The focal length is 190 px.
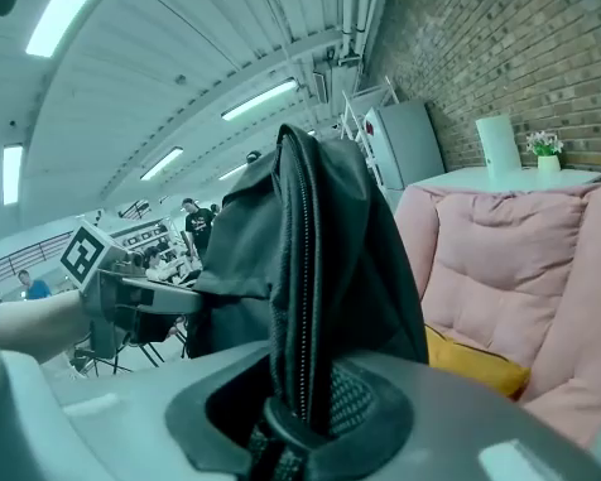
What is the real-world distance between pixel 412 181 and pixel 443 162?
0.451 m

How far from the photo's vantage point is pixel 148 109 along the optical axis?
1.849 meters

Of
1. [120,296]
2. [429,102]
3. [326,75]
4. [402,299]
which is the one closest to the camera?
[402,299]

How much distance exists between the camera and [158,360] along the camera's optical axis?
1409 mm

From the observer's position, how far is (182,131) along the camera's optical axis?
102.62 inches

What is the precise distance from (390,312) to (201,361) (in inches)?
4.39

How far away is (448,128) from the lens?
1374mm

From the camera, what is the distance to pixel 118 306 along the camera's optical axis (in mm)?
165

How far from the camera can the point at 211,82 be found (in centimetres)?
206.3

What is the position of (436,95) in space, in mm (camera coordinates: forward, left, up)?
(1315, -1253, 1334)

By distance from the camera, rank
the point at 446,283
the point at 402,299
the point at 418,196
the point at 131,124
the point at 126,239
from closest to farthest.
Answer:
the point at 402,299
the point at 446,283
the point at 418,196
the point at 131,124
the point at 126,239

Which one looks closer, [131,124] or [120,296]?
[120,296]

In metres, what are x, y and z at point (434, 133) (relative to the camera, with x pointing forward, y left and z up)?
(1.608, -1.384, 1.104)

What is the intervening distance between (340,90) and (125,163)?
4292 millimetres

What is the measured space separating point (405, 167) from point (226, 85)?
255.6 cm

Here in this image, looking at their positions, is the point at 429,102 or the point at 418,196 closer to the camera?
the point at 418,196

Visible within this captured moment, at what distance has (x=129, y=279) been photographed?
0.570ft

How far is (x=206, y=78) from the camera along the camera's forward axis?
6.361 ft

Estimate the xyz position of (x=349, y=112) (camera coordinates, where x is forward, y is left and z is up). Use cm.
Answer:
(245.6, -71.4, 184.4)

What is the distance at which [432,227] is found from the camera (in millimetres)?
497

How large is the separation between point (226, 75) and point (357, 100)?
1.804 metres

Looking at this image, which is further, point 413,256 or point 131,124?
point 131,124

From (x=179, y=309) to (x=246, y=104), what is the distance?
3144 millimetres
